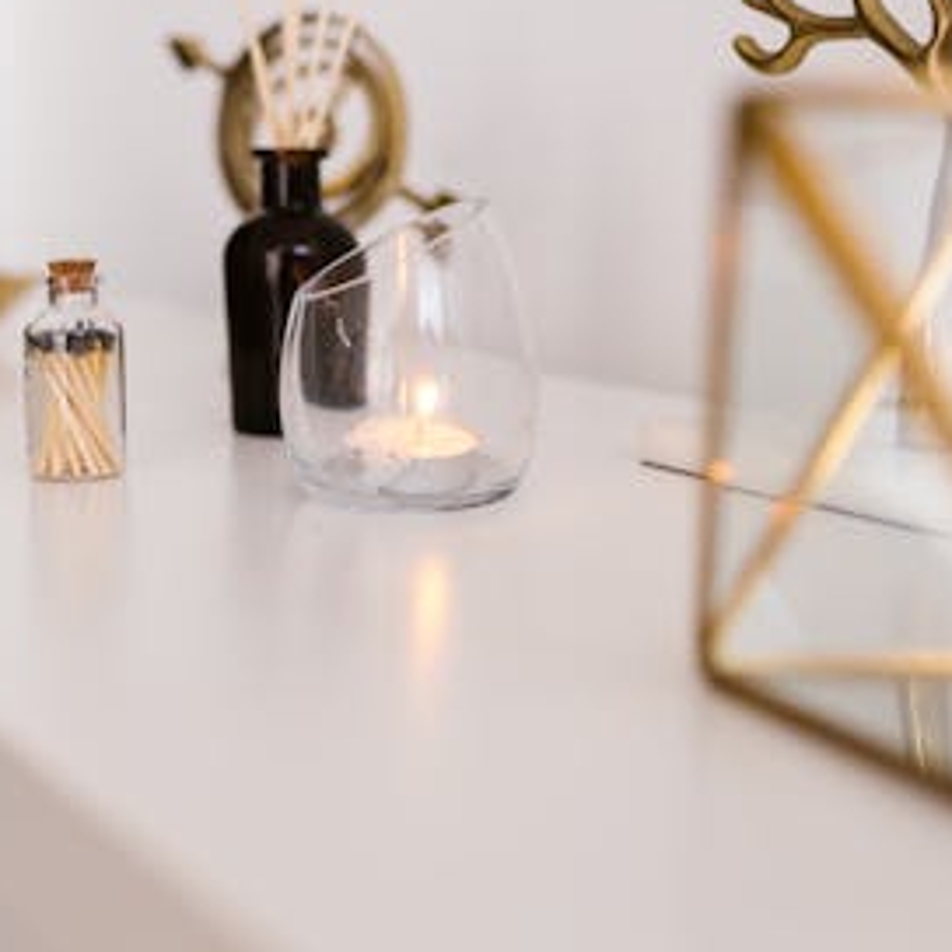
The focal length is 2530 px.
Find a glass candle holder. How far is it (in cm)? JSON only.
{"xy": [411, 369], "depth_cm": 77.6}
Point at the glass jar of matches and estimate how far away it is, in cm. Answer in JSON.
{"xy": [75, 379], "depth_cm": 81.8}
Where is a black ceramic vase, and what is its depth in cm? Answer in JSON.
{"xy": [274, 278], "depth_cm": 88.2}
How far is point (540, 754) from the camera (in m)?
0.59
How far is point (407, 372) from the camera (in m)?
0.78
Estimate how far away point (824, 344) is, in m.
0.59
